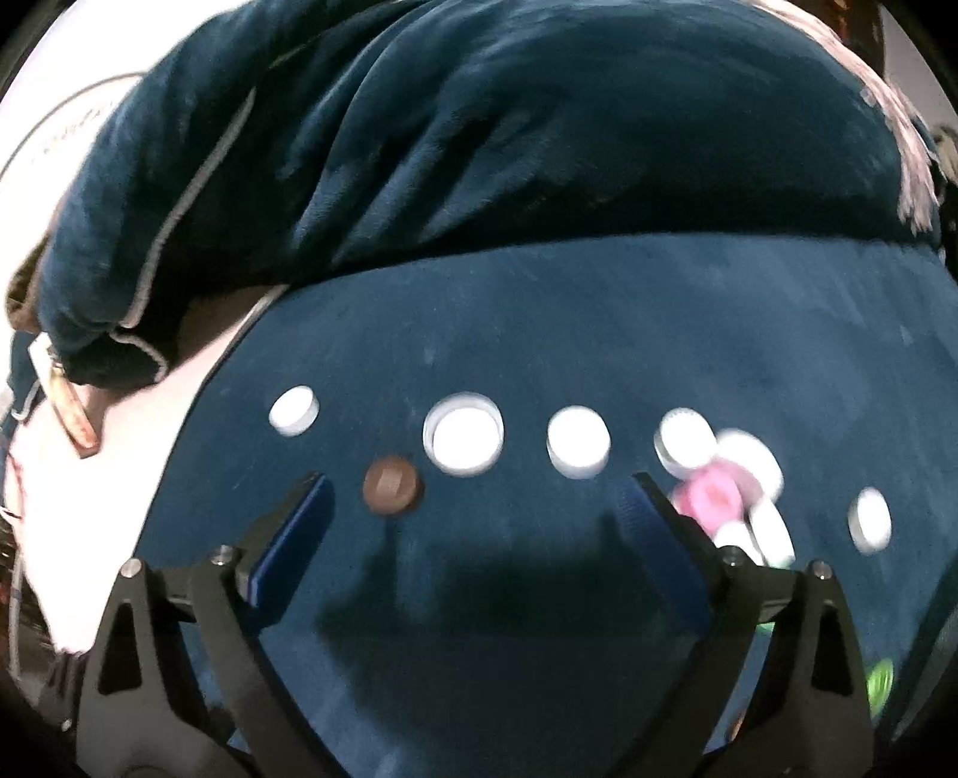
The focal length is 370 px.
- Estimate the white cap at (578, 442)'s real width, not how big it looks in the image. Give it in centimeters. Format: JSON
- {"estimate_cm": 3}
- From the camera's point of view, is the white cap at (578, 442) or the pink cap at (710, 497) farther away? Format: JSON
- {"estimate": "white cap"}
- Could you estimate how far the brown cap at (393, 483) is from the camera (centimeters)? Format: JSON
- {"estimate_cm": 17}
